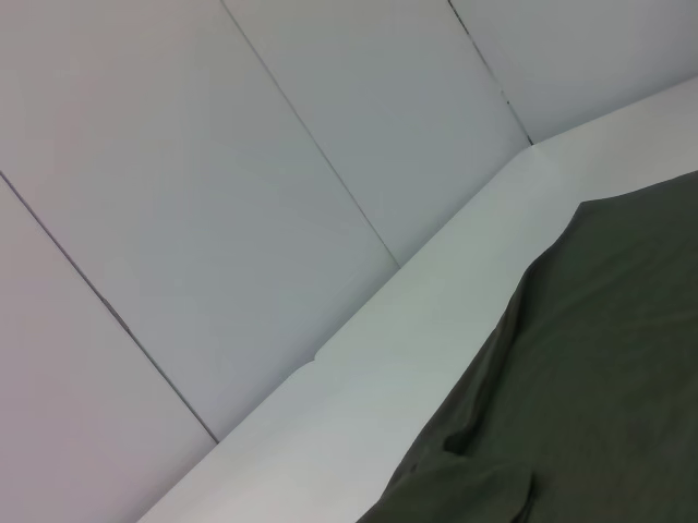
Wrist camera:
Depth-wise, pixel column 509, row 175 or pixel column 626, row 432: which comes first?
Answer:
Pixel column 626, row 432.
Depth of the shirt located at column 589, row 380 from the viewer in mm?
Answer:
454 millimetres.
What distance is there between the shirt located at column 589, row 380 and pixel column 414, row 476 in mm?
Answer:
136 millimetres.
